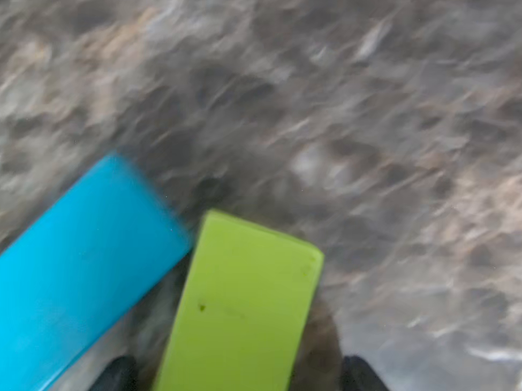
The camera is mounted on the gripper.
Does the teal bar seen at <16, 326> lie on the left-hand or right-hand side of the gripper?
Left.
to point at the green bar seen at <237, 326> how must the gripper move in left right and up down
Left 0 millimetres, up 19 millimetres.
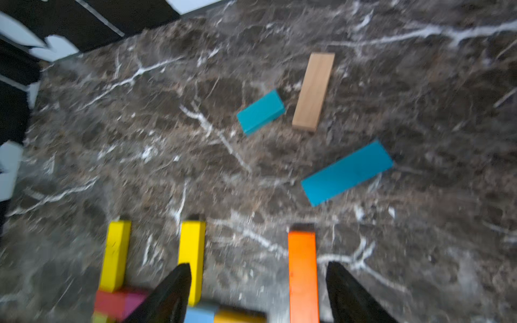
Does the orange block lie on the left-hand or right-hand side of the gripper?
Right.
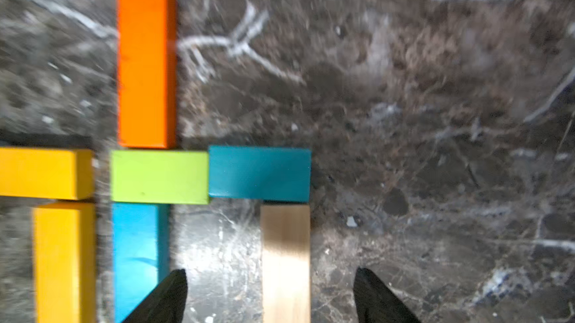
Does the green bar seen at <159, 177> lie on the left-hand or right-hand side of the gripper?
Left.
